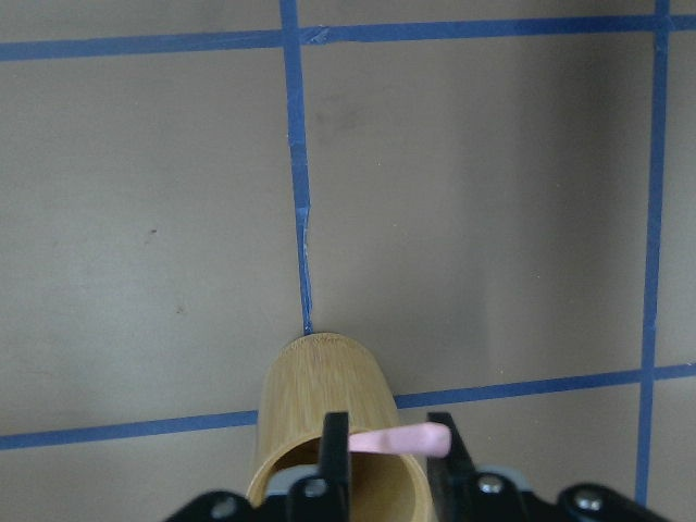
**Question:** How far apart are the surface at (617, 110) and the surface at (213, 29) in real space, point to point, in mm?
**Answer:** about 258 mm

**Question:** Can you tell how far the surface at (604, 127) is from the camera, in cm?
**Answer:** about 32.8 cm

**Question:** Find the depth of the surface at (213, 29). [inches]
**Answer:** about 11.6 in

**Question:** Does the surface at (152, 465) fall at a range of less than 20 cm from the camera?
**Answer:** no

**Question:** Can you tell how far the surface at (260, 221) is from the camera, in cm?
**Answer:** about 31.7 cm

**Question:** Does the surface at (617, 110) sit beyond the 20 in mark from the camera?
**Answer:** no

